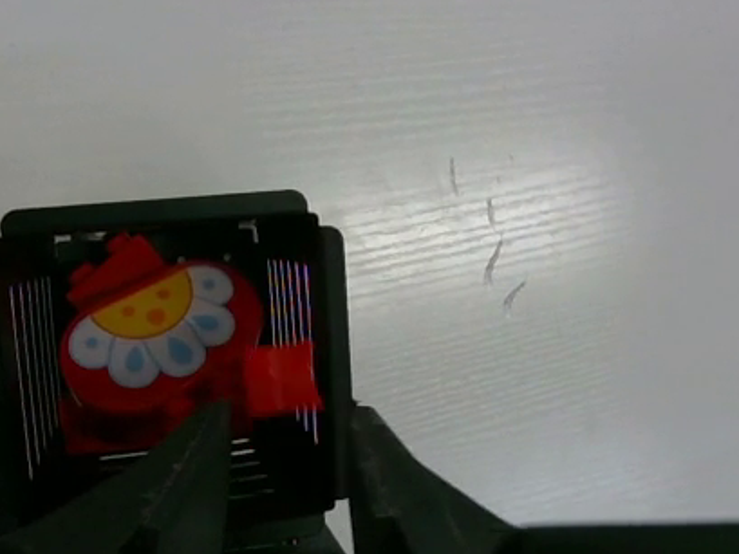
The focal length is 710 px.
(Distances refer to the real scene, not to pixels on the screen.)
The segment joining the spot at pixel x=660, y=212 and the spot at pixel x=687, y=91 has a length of 5.3 cm.
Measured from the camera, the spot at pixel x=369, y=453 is 10.9 cm away.
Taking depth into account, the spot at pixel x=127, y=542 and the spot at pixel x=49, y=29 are 22.4 cm apart.
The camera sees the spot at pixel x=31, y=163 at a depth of 24.5 cm.
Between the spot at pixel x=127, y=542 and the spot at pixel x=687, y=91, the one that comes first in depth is the spot at pixel x=127, y=542.
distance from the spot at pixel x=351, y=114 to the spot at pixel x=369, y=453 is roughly 19.2 cm
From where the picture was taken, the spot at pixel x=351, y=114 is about 27.9 cm away.
